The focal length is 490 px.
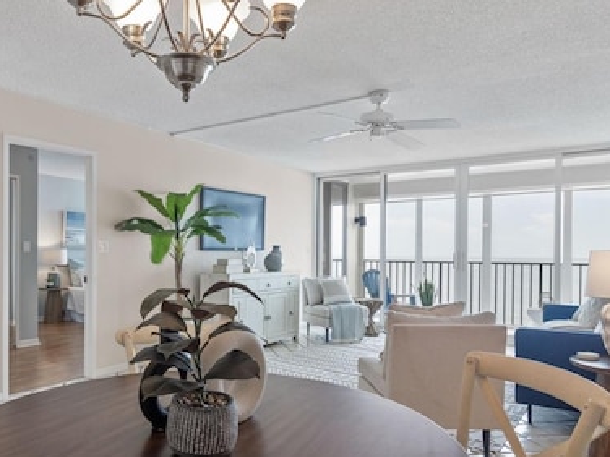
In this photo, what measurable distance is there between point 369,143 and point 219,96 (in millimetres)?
2324

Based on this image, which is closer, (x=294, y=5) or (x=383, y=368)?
(x=294, y=5)

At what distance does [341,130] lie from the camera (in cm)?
510

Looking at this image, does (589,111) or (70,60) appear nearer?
(70,60)

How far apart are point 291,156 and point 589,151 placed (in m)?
3.33

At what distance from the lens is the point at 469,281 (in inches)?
268

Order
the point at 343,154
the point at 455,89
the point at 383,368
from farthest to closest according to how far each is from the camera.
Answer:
the point at 343,154, the point at 455,89, the point at 383,368

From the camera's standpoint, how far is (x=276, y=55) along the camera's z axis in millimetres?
3089

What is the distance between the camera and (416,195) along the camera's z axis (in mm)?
7744

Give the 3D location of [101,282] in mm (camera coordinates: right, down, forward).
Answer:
(-1831, 487, 4188)

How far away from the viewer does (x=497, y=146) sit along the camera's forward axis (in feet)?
19.9

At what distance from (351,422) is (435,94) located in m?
3.19

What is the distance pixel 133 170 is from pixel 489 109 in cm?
317

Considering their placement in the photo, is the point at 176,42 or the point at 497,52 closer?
the point at 176,42

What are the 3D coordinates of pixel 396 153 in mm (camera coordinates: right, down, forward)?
(1061, -889, 6301)

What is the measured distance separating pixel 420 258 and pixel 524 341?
389 centimetres

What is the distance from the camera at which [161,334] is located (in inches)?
45.8

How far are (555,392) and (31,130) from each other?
3833 millimetres

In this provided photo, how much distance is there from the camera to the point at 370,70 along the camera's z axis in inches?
134

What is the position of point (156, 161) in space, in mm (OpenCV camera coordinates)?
(-1510, -677, 4882)

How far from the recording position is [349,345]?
20.2ft

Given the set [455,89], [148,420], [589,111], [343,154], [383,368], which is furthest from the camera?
[343,154]

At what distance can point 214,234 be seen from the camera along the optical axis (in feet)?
15.6
